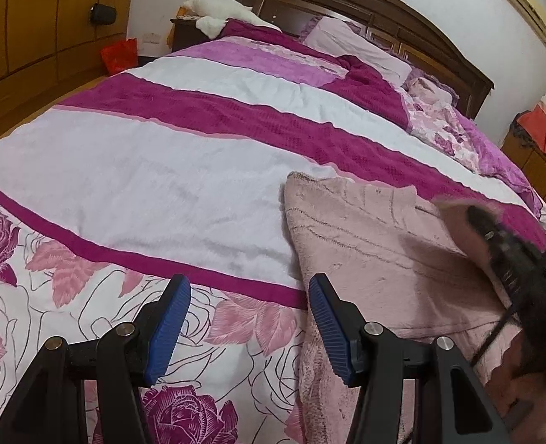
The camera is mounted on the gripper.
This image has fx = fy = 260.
Query: What distance separates the bed at x=149, y=166 from the camera? No need to be exact. Tell me briefly.
Result: 240 mm or so.
Query: If I'm looking through this camera, how far away is the pink sweater at x=367, y=241? No need to be exact. Tell me briefly.
Result: 245 mm, roughly.
Query: distance camera point x=34, y=218
No need to be exact. Answer in a sentence.
Result: It's roughly 153 mm from the lens.
Query: Which is more close to camera, point x=303, y=4 or point x=351, y=199? Tell me briefly.
Result: Point x=351, y=199, by the look of it.
Query: Estimate the real-world distance between the bed at x=149, y=166 and the pink sweater at x=367, y=241. No need to be exact. Tell me briefly.
Result: Estimated: 236 mm.
Query: I want to know how far point x=148, y=188 is from the camera. No need to be exact. Answer in a sentence.
Result: Point x=148, y=188 sits about 219 mm away.
Query: what's the gap in depth from point x=359, y=136 to point x=413, y=95
No need to be exact. Tell me briefly.
Result: by 526 mm
Query: Report the depth value at point x=98, y=78. No need to be exact. Answer in a sentence.
Result: The camera is 1411 mm from point x=98, y=78.
